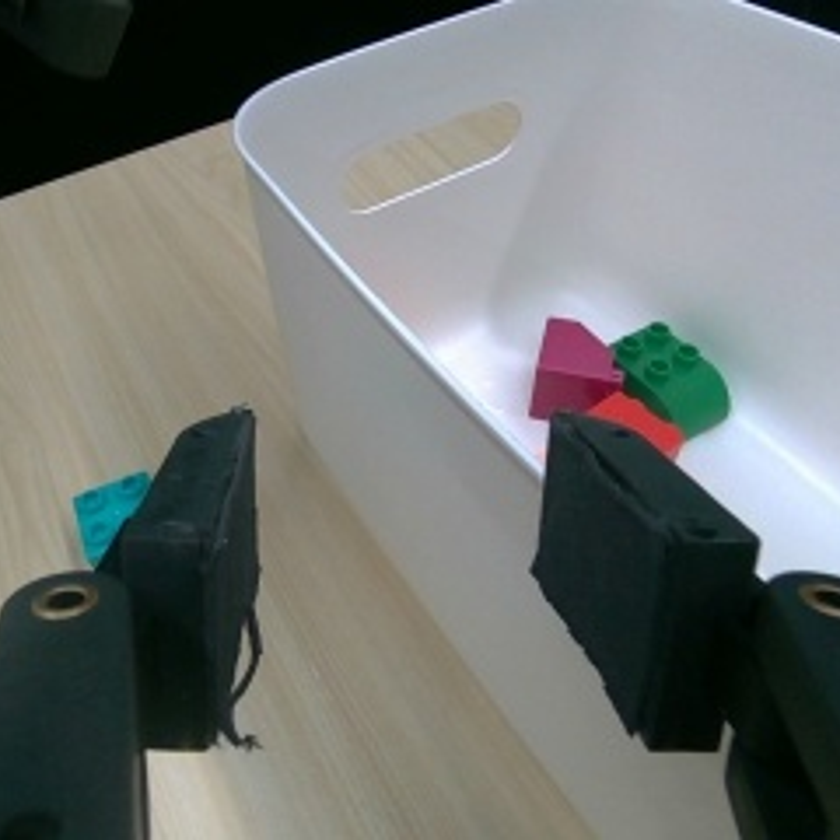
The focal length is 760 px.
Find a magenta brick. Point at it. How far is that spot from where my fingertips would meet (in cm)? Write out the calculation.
Where the fingertips would meet: at (394, 463), depth ~ 11.2 cm
Magenta brick: at (579, 376), depth ~ 30.1 cm
Ahead = object depth - fingertip depth = 30.1 - 11.2 = 18.9 cm
Right of the fingertips ~ 8.8 cm
Down from the fingertips ~ -2.3 cm
Distance = sqrt(ahead**2 + right**2 + down**2) = sqrt(18.9**2 + 8.8**2 + (-2.3)**2) = 21.0 cm
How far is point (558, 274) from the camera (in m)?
0.359
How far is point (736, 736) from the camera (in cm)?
7.0
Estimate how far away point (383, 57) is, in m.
0.255
